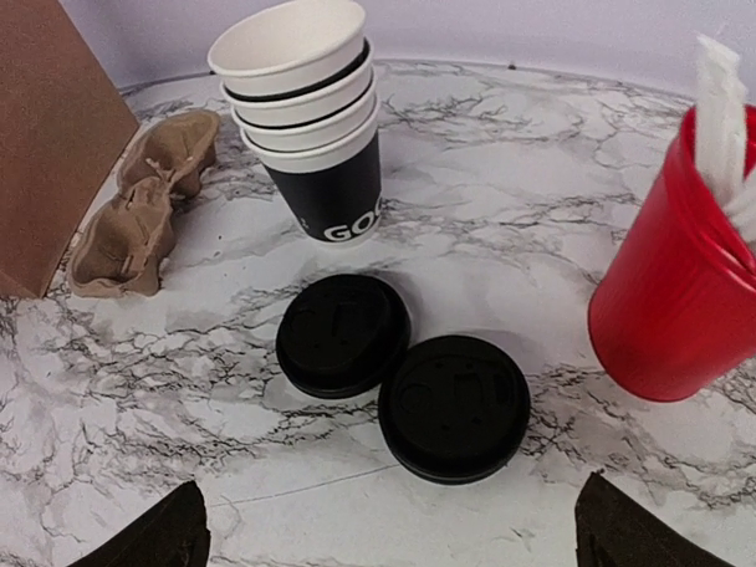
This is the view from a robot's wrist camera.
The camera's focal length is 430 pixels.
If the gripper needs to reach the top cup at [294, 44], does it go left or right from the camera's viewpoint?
Left.
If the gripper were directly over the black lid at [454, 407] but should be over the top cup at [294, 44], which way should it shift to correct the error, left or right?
Left.
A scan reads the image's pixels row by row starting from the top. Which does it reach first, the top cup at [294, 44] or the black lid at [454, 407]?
The top cup.
